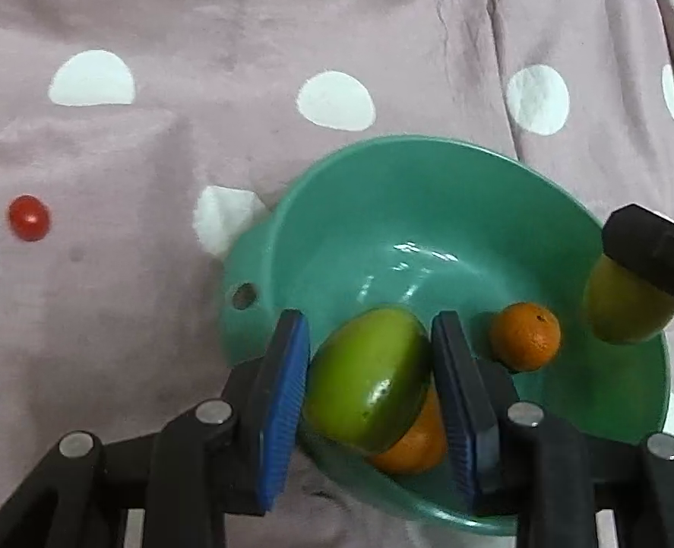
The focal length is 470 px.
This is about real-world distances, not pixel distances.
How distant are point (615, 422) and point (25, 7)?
46.5cm

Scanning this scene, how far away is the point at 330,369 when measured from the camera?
115 millimetres

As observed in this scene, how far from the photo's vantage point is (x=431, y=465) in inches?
7.69

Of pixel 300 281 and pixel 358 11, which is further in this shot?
pixel 358 11

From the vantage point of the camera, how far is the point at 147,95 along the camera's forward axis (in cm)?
32.1

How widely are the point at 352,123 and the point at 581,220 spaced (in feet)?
0.676

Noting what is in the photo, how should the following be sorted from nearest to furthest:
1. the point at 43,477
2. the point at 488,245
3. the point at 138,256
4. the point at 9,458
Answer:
the point at 43,477, the point at 9,458, the point at 138,256, the point at 488,245

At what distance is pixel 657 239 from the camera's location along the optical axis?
10.8 cm

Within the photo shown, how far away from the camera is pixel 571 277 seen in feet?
0.865

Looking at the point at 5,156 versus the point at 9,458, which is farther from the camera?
the point at 5,156

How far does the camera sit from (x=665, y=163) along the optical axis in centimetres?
38.8

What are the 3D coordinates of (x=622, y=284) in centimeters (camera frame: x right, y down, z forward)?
(8.6, 0.6, 12.3)

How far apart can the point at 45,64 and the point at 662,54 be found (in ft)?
1.996

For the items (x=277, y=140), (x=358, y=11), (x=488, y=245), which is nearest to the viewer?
(x=488, y=245)

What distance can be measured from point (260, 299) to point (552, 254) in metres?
0.193

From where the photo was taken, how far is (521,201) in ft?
0.872

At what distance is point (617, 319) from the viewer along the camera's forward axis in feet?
0.412

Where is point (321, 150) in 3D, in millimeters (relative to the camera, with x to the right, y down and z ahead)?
(-13, -92, 343)

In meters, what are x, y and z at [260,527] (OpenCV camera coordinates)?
(-0.031, 0.100, 0.162)

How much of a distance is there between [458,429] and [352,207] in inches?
7.16

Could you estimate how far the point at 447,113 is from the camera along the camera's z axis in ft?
1.326

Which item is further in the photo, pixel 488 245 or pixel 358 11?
pixel 358 11

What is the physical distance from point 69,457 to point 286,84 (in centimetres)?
36.0
